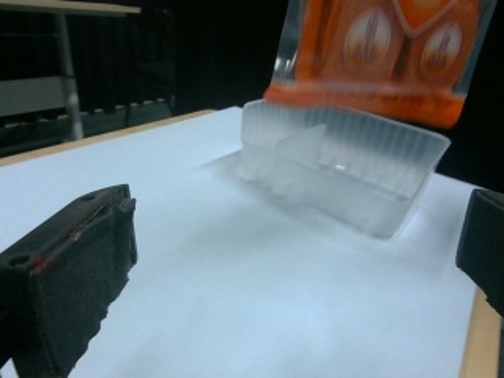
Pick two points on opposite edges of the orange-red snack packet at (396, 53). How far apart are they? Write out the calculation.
Physical span ~ 17.4 cm
Endpoints: (281, 36), (473, 65)
Span in pixels = sqrt((473 - 281)**2 + (65 - 36)**2) = 194 px
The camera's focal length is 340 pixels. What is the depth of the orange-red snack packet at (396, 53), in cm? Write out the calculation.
Depth = focal length * physical span / span in pixels = 340 * 17.4 / 194 = 30.5 cm
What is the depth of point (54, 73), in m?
1.69
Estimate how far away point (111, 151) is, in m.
0.48
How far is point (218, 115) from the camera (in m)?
0.68
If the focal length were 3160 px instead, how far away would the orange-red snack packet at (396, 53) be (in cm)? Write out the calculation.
Depth = focal length * physical span / span in pixels = 3160 * 17.4 / 194 = 283.4 cm
